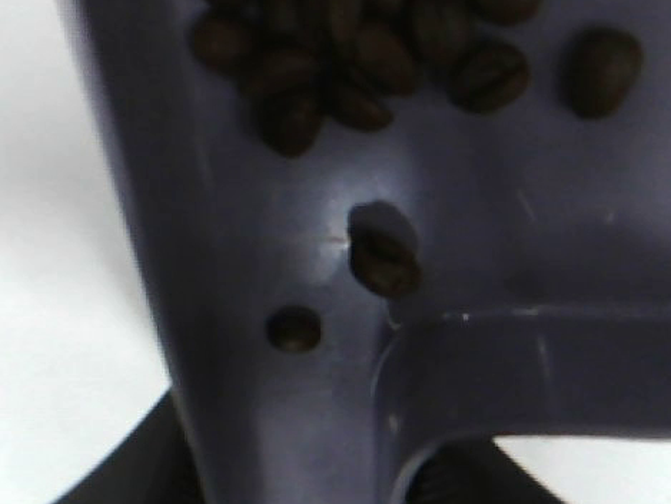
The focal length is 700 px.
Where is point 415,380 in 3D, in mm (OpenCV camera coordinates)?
(13, 21, 116)

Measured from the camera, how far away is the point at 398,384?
0.421 feet

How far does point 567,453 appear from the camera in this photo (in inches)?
5.42

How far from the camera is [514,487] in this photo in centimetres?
8.5

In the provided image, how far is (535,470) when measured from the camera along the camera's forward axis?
141 mm

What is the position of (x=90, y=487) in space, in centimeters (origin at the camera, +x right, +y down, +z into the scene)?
(-2.8, 2.7, 8.1)

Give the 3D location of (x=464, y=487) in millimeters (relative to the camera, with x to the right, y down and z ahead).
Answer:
(15, 28, 85)

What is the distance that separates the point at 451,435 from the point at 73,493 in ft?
0.16

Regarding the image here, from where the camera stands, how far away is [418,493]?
0.342 ft

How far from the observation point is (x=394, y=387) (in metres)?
0.13

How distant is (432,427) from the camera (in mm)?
100

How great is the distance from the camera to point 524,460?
5.49 inches

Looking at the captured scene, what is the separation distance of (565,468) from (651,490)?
0.060 ft

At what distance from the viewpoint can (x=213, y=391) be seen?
131mm
